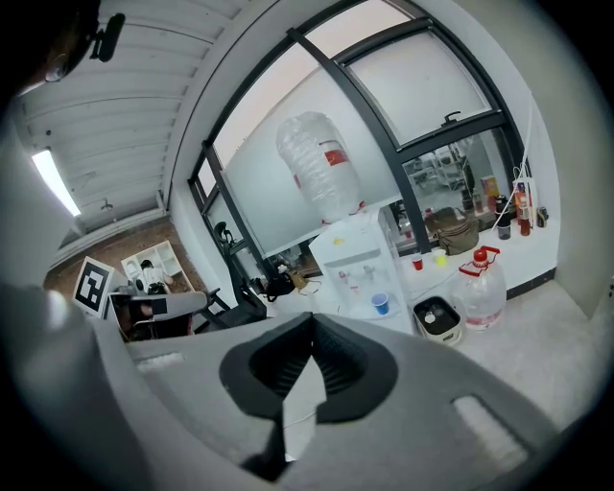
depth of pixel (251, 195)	1.54 meters
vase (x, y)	vase not visible
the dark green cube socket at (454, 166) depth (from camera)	not in the image
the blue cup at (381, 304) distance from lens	0.51 meters
